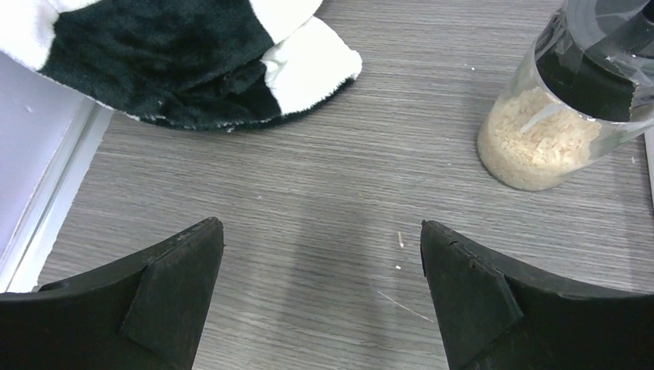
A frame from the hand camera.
**How far is the spot at pixel (524, 227) from where the picture was taken in millimetres? Leave out the unit.**
208

**I'm wondering how far the spot at pixel (194, 158) is from the spot at pixel (524, 227). Use millimetres. Leave out the unit.**
233

**Estimate depth: the spot at pixel (274, 265). Use millimetres. Leave out the unit.**
217

**Based on this photo, what's the distance between the spot at pixel (449, 65) and the spot at pixel (504, 148) in millimetres? Leave out the unit.**
93

**Please tell me whether the spot at pixel (194, 158) or the spot at pixel (389, 274) is farther from the camera.**
spot at pixel (194, 158)

